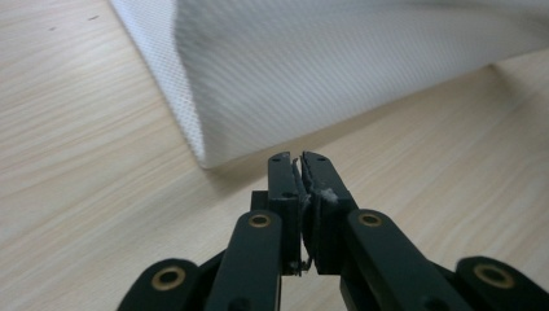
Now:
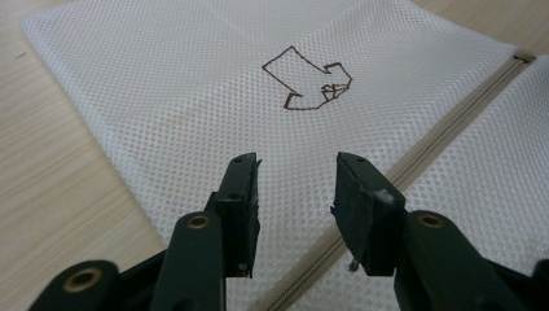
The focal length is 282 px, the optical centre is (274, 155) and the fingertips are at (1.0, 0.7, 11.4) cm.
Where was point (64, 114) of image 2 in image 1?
[136, 74]
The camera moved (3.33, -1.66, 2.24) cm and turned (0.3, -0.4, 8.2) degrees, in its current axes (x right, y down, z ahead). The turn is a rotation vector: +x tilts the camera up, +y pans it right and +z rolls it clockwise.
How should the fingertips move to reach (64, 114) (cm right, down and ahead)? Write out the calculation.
In image 1: (136, 74)
Lens distortion: small
Corrected for the turn = (136, 74) rotated by (-0.3, 0.4, -8.2) degrees = (129, 96)
Disparity in x = 129 - 64 = 65 px
Pixels from centre = 129 - 274 = -145 px
Depth = (focal length × move right - pixels from centre × move ahead) / disparity = (282 × 3.33 - (-145) × 2.24) / 65 = (939.06 - (-324.8)) / 65 = 1263.86 / 65 = 19.4 cm
Right of the camera ≈ -14.7 cm
Down from the camera ≈ -2.9 cm
Offset = (right, down, depth) - fingertips = (-14.7, -2.9, 19.4) - (1.0, 0.7, 11.4) = (-15.7, -3.6, 8.0) cm
Between the fingers? no
